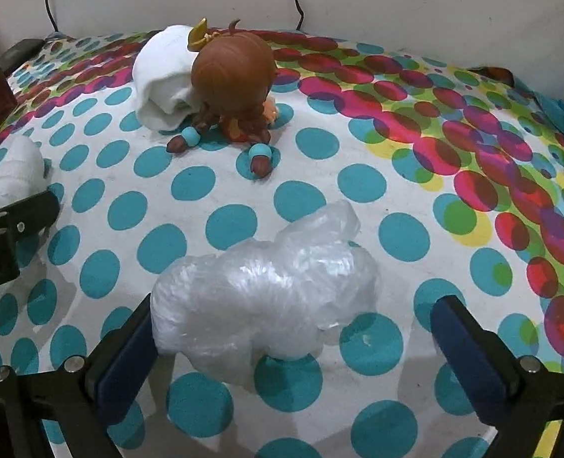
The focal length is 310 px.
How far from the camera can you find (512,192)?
136 mm

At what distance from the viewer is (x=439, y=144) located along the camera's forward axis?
0.157 m

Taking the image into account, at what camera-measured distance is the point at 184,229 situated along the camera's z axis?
0.134 meters

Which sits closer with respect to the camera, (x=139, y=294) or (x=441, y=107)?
(x=139, y=294)

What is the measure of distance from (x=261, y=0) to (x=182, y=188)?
0.209 meters

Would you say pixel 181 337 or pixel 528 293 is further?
pixel 528 293

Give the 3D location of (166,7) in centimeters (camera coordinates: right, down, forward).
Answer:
(-13.1, -23.7, 25.3)

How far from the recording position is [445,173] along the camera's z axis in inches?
5.71

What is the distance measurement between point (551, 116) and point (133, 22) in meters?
0.453

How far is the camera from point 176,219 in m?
0.137

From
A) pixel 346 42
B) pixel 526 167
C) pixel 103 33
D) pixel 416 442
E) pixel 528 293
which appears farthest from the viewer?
pixel 103 33

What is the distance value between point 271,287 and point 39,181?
15.5cm

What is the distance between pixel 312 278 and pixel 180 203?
82 mm

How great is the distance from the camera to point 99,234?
0.135 metres

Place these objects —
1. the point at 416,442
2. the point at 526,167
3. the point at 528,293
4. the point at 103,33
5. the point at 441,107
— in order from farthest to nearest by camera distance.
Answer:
the point at 103,33 → the point at 441,107 → the point at 526,167 → the point at 528,293 → the point at 416,442

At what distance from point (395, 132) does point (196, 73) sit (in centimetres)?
11.3

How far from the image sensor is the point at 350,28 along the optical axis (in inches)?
8.95

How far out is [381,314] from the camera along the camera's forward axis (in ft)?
0.359

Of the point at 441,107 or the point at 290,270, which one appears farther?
the point at 441,107

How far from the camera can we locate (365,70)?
0.202 meters

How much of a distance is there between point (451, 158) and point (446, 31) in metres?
0.143

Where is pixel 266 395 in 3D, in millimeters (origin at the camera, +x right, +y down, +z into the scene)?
(-6, 58, 96)

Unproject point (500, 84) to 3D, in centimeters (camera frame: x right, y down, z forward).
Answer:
(19.2, -12.6, 19.9)
